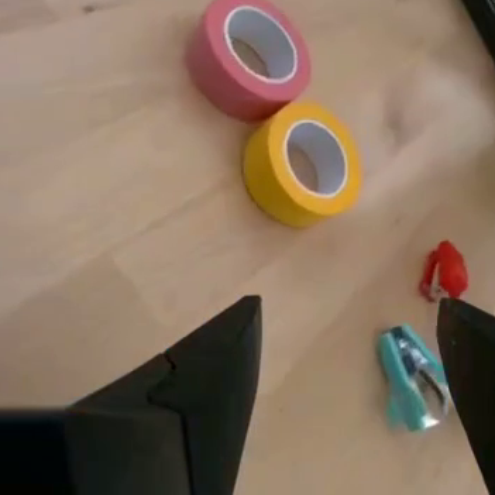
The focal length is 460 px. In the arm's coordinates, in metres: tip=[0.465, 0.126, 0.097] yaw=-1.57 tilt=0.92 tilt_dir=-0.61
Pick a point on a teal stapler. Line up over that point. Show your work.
Teal stapler: at (415, 373)
Where the gripper would land: (179, 354)
Error right in the picture ~ 0.132 m
Error up in the picture ~ -0.003 m
Picture right, in the arm's axes = (cos(yaw), sin(yaw)) = (cos(-1.57), sin(-1.57)) = (0.001, -1.000)
Picture up, in the arm's axes = (-sin(yaw), cos(yaw)) = (1.000, 0.001)
Move = error right * picture right + error up * picture up = 0.132 * (0.001, -1.000) + (-0.003) * (1.000, 0.001) = (-0.003, -0.132) m
New position = tip + move = (0.465, 0.126) + (-0.003, -0.132) = (0.462, -0.006) m
Length of the move = sqrt((-0.003)**2 + (-0.132)**2) = 0.132 m
Already lined up (within 0.02 m)? 0.132 >= 0.02, so no
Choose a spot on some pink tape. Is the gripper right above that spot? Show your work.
Pink tape: at (248, 95)
Where the gripper would land: (179, 354)
Error right in the picture ~ 0.012 m
Error up in the picture ~ 0.121 m
Picture right, in the arm's axes = (cos(yaw), sin(yaw)) = (cos(-1.57), sin(-1.57)) = (0.001, -1.000)
Picture up, in the arm's axes = (-sin(yaw), cos(yaw)) = (1.000, 0.001)
Move = error right * picture right + error up * picture up = 0.012 * (0.001, -1.000) + 0.121 * (1.000, 0.001) = (0.121, -0.012) m
New position = tip + move = (0.465, 0.126) + (0.121, -0.012) = (0.586, 0.114) m
Length of the move = sqrt(0.121**2 + (-0.012)**2) = 0.122 m
Lined up (within 0.02 m)? 0.122 >= 0.02, so no
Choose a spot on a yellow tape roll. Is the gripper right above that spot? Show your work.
Yellow tape roll: at (305, 127)
Where the gripper would land: (179, 354)
Error right in the picture ~ 0.045 m
Error up in the picture ~ 0.115 m
Picture right, in the arm's axes = (cos(yaw), sin(yaw)) = (cos(-1.57), sin(-1.57)) = (0.001, -1.000)
Picture up, in the arm's axes = (-sin(yaw), cos(yaw)) = (1.000, 0.001)
Move = error right * picture right + error up * picture up = 0.045 * (0.001, -1.000) + 0.115 * (1.000, 0.001) = (0.115, -0.045) m
New position = tip + move = (0.465, 0.126) + (0.115, -0.045) = (0.580, 0.081) m
Length of the move = sqrt(0.115**2 + (-0.045)**2) = 0.123 m
Lined up (within 0.02 m)? 0.123 >= 0.02, so no
